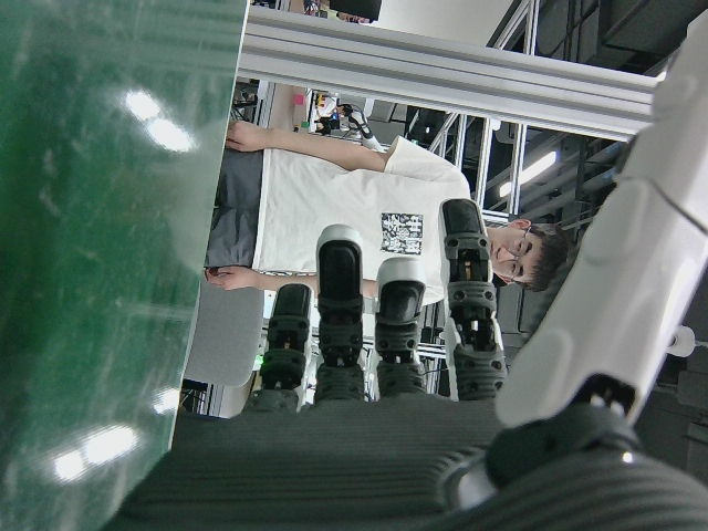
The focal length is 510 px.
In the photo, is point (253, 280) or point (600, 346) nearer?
point (600, 346)

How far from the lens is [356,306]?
204mm

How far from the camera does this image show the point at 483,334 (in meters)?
0.191

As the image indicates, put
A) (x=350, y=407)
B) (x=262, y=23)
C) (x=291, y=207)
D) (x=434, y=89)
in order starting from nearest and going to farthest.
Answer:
(x=350, y=407) → (x=262, y=23) → (x=434, y=89) → (x=291, y=207)

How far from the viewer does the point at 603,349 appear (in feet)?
0.267

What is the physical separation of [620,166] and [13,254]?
11.9 centimetres

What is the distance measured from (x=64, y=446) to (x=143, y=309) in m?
0.058

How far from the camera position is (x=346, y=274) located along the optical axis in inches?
7.89

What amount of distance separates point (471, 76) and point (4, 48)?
545 millimetres

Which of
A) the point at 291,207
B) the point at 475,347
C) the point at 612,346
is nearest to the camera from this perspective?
the point at 612,346

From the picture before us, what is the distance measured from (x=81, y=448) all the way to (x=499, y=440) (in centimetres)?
12.6

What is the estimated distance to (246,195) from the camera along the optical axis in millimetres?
1386

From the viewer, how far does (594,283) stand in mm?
85

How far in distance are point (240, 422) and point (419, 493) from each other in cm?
5.1

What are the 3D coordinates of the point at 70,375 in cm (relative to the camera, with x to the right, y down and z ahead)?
(-7.6, 2.8, 13.6)

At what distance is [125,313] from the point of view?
0.557 feet

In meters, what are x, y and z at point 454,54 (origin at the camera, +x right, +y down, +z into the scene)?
(0.107, -0.232, 0.554)

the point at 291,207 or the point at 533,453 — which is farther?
the point at 291,207

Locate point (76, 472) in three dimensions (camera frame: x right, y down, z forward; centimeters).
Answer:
(-8.2, 6.0, 15.0)

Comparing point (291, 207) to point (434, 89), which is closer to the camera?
point (434, 89)

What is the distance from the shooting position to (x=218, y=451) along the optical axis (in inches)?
4.19

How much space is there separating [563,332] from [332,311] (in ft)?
0.421

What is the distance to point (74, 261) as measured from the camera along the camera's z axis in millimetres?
130
